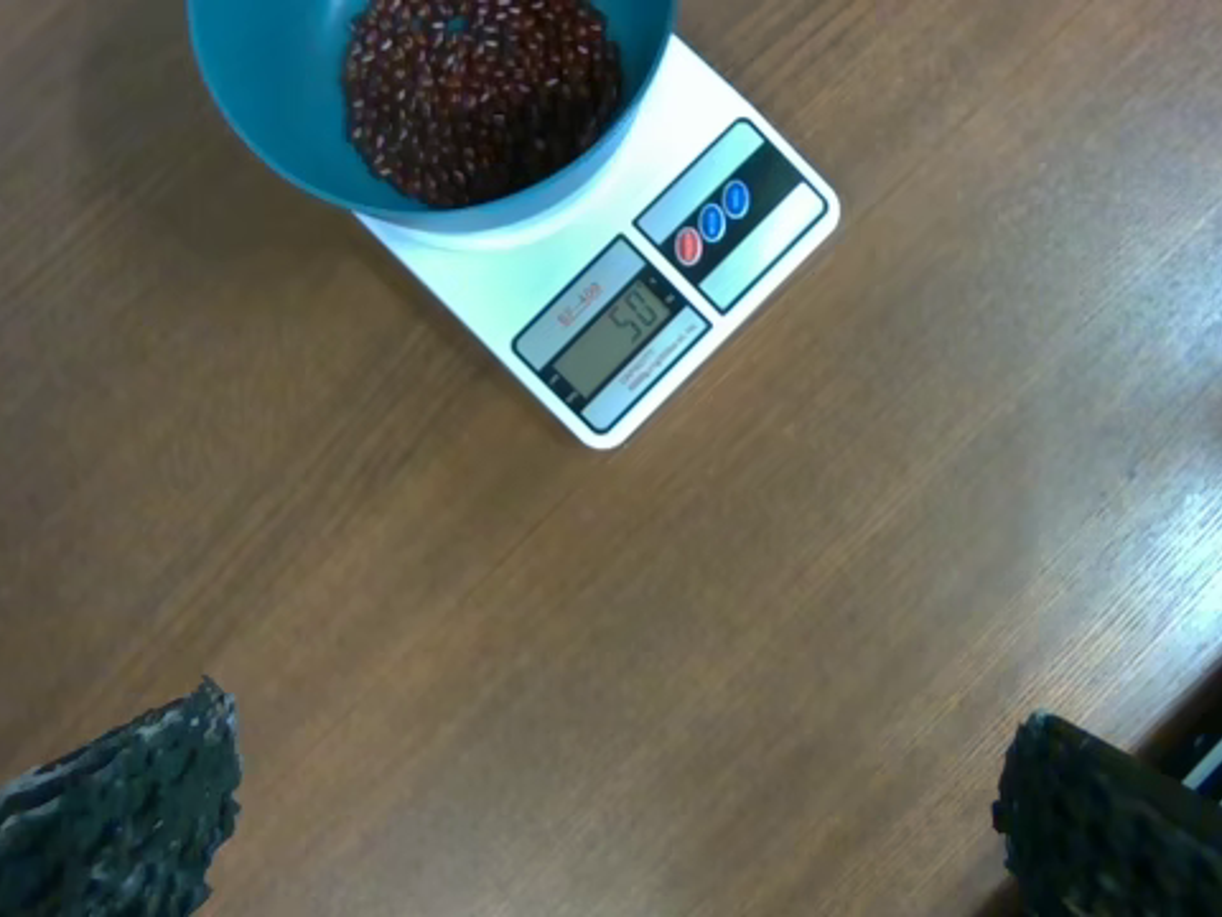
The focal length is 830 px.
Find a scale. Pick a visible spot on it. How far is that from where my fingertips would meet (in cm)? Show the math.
Where the fingertips would meet: pixel (625, 753), depth ≈ 9.5 cm
Scale: pixel (599, 291), depth ≈ 35.0 cm
Forward = object depth − fingertip depth = 35.0 − 9.5 = 25.5 cm
Right of the fingertips ≈ -1.4 cm
Down from the fingertips ≈ -10.5 cm
Distance = √(forward² + right² + down²) = √(25.5² + (-1.4)² + (-10.5)²) = 27.6 cm
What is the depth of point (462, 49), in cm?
33.7
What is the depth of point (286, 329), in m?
0.37
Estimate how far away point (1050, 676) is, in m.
0.35
